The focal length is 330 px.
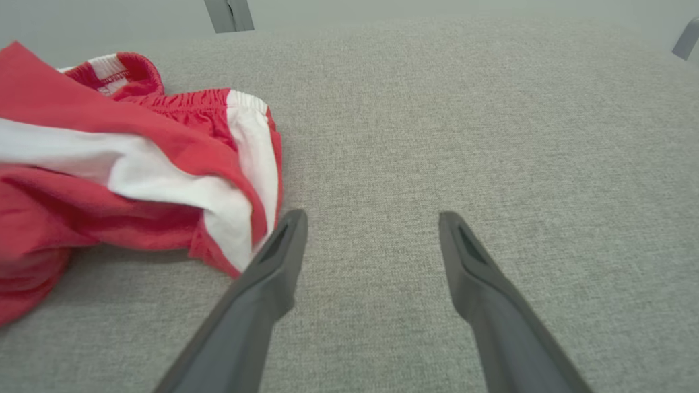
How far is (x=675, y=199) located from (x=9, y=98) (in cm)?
32.1

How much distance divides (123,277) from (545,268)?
0.185m

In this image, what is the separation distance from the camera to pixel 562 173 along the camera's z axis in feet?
0.568

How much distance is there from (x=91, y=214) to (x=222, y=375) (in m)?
0.108

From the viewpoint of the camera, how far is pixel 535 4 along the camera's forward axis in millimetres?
600

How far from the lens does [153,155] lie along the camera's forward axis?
134mm

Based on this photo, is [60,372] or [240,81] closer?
[60,372]

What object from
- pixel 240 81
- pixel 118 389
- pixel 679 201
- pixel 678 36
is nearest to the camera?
pixel 118 389

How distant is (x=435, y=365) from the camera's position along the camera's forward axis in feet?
0.396

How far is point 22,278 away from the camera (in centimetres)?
13.3

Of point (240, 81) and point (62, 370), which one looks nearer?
point (62, 370)

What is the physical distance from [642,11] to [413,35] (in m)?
0.622

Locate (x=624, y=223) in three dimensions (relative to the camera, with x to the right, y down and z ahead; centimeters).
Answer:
(12.8, 1.2, 15.0)

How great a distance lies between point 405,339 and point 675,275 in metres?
0.116

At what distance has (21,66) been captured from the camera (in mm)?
159

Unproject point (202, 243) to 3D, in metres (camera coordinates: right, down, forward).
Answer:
(-0.060, 0.019, 0.139)

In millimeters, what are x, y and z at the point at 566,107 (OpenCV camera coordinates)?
(143, -59, 213)

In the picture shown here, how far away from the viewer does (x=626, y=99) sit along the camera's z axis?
215 millimetres

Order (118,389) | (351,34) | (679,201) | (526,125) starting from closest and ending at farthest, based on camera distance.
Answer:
(118,389) → (679,201) → (526,125) → (351,34)

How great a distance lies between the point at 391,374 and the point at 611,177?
0.150 meters

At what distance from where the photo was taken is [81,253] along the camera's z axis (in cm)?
16.0

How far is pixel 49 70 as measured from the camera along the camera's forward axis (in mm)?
160
